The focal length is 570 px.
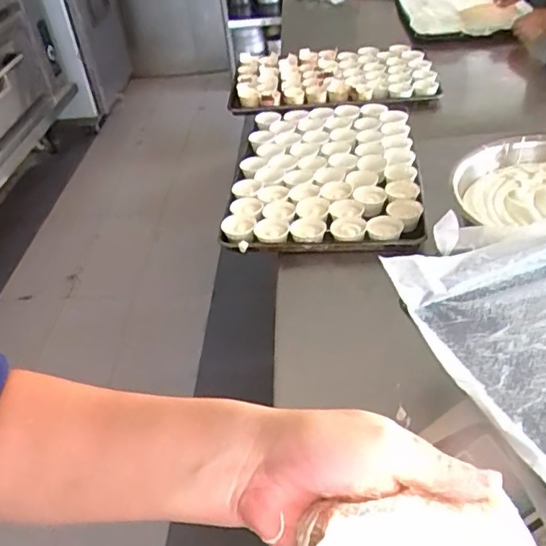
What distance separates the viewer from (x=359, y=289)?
1.035 meters

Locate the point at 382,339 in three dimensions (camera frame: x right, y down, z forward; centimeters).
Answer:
(19.7, 12.0, 103.2)

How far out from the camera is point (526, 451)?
0.522 m

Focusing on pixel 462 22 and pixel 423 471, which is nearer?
pixel 423 471

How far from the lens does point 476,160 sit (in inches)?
43.99

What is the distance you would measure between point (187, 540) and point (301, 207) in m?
0.891

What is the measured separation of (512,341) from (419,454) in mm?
414

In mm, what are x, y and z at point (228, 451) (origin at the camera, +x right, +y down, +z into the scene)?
(-25, 101, 325)

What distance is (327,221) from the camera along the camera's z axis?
113.7 centimetres

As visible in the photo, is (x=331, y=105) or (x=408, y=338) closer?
(x=408, y=338)

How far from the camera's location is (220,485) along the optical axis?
32.4 cm

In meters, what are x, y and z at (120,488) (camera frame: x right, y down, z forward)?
(-0.091, 0.129, 0.344)

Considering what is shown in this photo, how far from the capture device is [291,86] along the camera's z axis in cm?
163.0

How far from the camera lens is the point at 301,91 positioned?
5.263 feet

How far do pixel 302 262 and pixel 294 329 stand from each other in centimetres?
14.0

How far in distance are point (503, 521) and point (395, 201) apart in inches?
35.65

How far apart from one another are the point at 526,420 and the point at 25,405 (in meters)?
0.477

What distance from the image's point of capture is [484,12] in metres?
2.042

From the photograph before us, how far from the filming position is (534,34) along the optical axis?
1787mm

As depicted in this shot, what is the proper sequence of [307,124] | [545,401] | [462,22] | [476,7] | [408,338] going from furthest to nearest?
1. [476,7]
2. [462,22]
3. [307,124]
4. [408,338]
5. [545,401]

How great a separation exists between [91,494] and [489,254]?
59.9 centimetres

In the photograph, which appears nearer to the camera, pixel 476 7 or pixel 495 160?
pixel 495 160

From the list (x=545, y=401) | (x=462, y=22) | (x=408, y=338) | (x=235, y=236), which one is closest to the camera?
(x=545, y=401)
